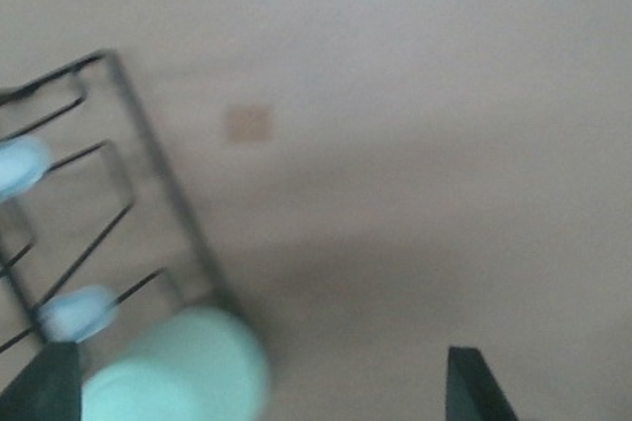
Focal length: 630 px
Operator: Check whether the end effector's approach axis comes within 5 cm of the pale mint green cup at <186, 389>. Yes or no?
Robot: no
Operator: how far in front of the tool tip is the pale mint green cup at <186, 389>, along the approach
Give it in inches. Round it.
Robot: approx. 6 in
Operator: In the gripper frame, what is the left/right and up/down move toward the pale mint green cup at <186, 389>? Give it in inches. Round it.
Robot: 2 in left / 4 in down
